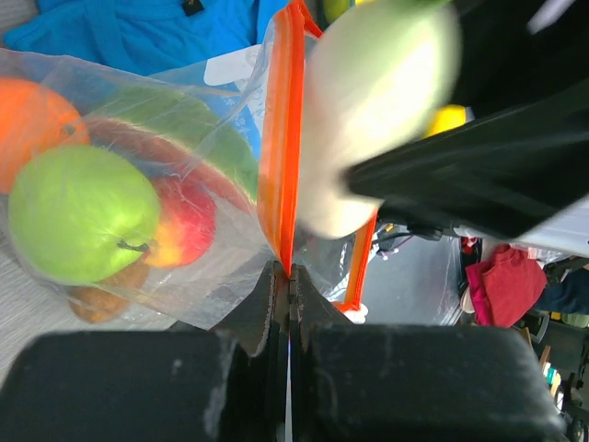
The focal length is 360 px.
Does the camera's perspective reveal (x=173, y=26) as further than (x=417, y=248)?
No

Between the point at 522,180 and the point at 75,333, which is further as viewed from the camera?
the point at 522,180

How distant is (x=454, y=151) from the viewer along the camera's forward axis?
0.125m

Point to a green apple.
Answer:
[78, 212]

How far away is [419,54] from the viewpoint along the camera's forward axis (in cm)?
11.9

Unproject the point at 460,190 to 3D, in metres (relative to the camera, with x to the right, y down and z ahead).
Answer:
(0.066, -0.013, 0.144)

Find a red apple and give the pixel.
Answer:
(189, 221)

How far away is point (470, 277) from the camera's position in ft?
3.033

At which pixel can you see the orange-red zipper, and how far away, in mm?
[281, 166], 125 mm

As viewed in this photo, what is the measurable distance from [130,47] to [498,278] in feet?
3.031

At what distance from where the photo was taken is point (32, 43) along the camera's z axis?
0.243m

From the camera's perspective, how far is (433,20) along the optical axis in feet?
0.392

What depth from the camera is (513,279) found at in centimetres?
92.1

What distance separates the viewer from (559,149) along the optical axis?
122 millimetres

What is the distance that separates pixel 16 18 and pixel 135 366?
0.328m

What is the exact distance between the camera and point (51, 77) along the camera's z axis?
251 mm

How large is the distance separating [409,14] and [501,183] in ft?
0.234

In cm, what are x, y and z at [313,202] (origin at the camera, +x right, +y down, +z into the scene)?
(0.8, -0.9, 15.6)

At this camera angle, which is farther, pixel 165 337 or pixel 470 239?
pixel 470 239
